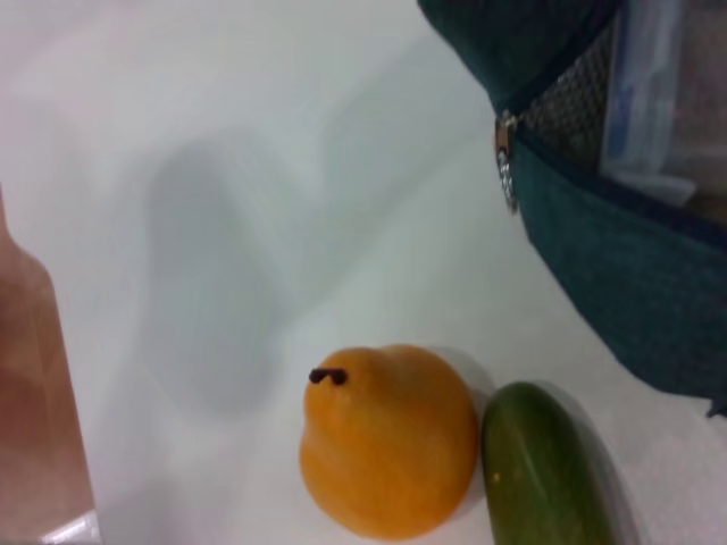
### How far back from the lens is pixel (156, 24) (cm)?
48

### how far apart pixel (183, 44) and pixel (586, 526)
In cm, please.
38

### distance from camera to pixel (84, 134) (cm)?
45

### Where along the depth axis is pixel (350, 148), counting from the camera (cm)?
39

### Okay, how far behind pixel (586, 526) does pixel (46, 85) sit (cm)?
24

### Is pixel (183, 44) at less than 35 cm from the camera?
no

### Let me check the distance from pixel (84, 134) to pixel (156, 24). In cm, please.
9

